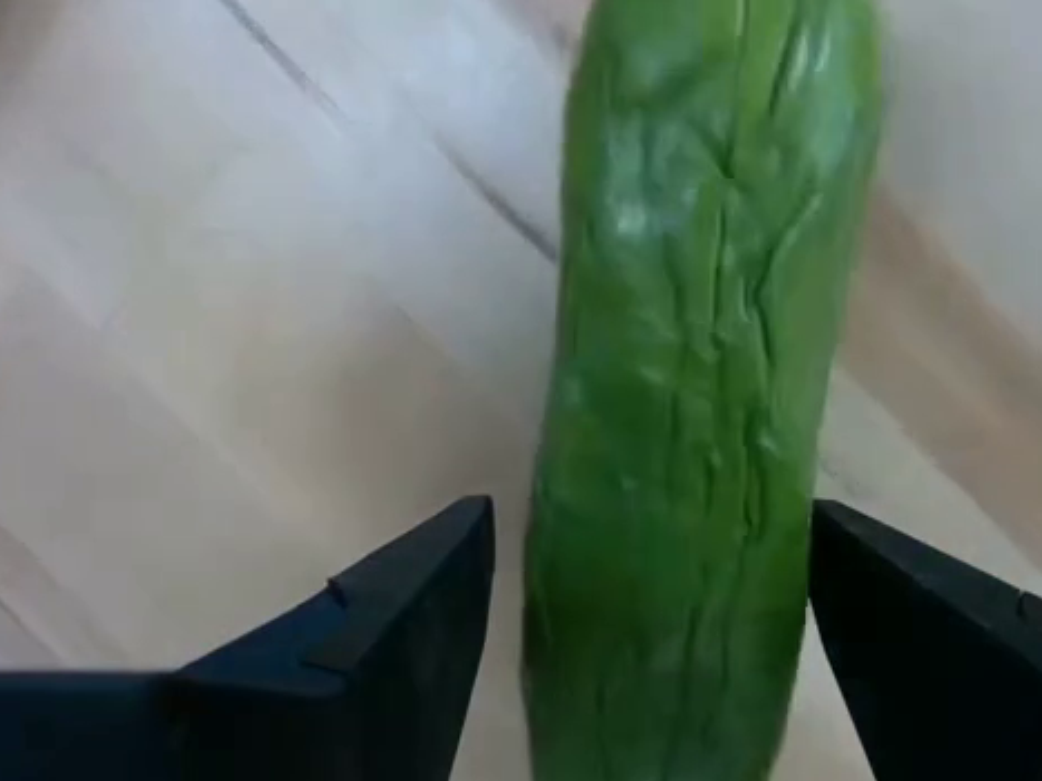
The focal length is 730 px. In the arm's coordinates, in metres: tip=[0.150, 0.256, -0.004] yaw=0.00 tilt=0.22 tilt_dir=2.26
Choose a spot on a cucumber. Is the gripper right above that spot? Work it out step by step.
Cucumber: pixel (703, 402)
Going straight down, the gripper lands at: (662, 534)
Offset right in the image ≈ 0.006 m
Offset up in the image ≈ 0.024 m
Image right, in the arm's axes = (cos(yaw), sin(yaw)) = (cos(0.00), sin(0.00)) = (1.000, 0.000)
Image up, in the arm's axes = (-sin(yaw), cos(yaw)) = (0.000, 1.000)
Move = offset right · image right + offset up · image up = 0.006 · (1.000, 0.000) + 0.024 · (0.000, 1.000) = (0.006, 0.024) m
New position = tip + move = (0.150, 0.256) + (0.006, 0.024) = (0.156, 0.280) m
Length of the move = √(0.006² + 0.024²) = 0.025 m
Lined up (within 0.02 m)? 0.025 ≥ 0.02, so no
